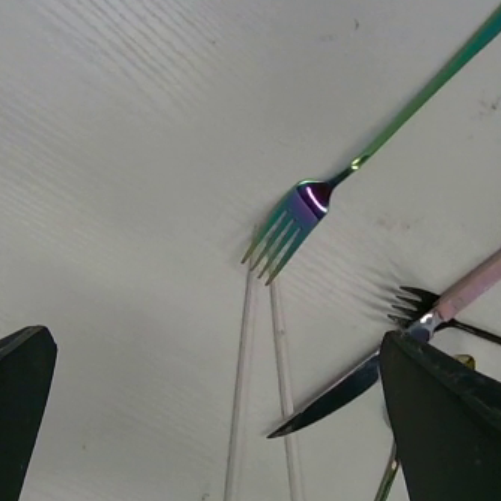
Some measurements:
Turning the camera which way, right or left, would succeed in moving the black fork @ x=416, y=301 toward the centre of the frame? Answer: right
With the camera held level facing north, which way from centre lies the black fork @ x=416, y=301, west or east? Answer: east
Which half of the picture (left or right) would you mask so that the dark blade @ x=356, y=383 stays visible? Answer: left
